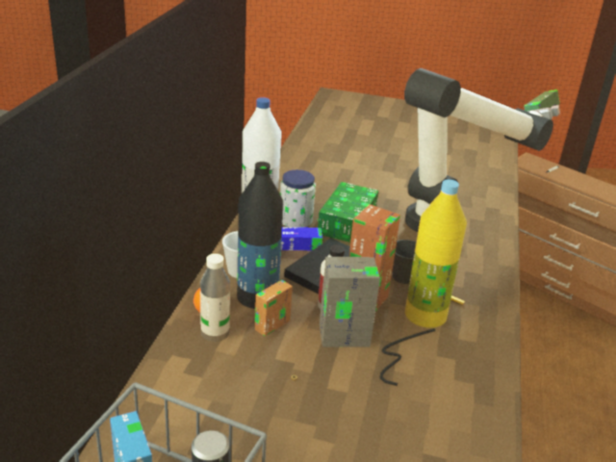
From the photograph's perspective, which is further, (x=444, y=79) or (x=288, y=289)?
(x=444, y=79)

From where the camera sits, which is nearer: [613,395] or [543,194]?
[613,395]

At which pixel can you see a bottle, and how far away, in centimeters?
(215, 300), 135.8 centimeters

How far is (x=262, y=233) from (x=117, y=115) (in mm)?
549

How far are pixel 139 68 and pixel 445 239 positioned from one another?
88.8 cm

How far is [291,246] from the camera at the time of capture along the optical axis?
1.694 m

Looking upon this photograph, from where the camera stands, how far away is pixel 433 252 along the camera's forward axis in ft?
4.583

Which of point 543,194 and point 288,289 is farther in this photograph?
point 543,194

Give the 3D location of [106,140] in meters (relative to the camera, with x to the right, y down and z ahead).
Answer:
(-0.465, -0.210, 1.681)

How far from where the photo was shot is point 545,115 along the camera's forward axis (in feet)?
6.483

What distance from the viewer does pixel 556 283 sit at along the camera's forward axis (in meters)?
3.080

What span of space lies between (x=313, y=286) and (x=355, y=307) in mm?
206

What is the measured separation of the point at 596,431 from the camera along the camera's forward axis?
8.368 feet

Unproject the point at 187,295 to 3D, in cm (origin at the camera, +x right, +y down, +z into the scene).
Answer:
(-25.4, 13.4, 153.0)

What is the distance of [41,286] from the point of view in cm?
151.5

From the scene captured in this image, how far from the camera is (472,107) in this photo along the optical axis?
5.419 feet

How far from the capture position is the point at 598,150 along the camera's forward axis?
4310mm

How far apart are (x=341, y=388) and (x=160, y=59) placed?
1032 mm
